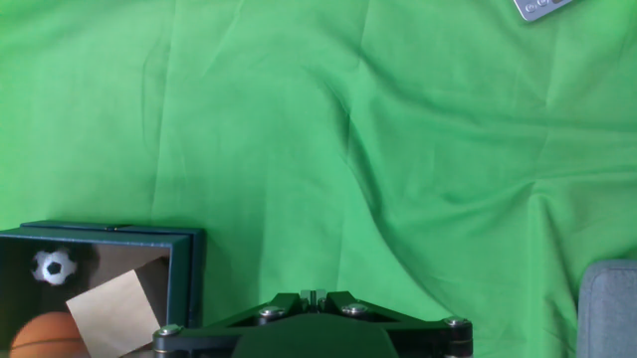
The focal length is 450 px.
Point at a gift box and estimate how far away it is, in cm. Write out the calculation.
Location: (85, 269)
Edges: (102, 225), (102, 338)
Apparent span = 338 − 225 = 113 px
Real span ≈ 9.5 cm
Depth = focal length × real span ÷ apparent span = 450 × 9.5 ÷ 113 = 37.8 cm
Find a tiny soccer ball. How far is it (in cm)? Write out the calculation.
Location: (56, 268)
Edges: (54, 252), (54, 284)
Apparent span = 284 − 252 = 32 px
Real span ≈ 2.8 cm
Depth = focal length × real span ÷ apparent span = 450 × 2.8 ÷ 32 = 39.4 cm
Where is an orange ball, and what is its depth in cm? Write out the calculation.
Location: (47, 338)
Edges: (17, 335), (79, 335)
Apparent span = 79 − 17 = 62 px
Real span ≈ 4.8 cm
Depth = focal length × real span ÷ apparent span = 450 × 4.8 ÷ 62 = 34.8 cm
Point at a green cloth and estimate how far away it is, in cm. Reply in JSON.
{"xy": [388, 140], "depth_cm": 42.2}
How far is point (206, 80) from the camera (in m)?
0.424
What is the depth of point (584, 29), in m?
0.423
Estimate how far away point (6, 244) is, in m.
0.365
